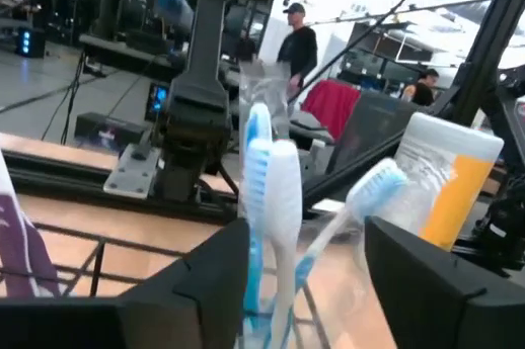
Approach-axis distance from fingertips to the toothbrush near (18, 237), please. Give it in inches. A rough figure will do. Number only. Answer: 1
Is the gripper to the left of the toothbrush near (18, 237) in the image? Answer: no
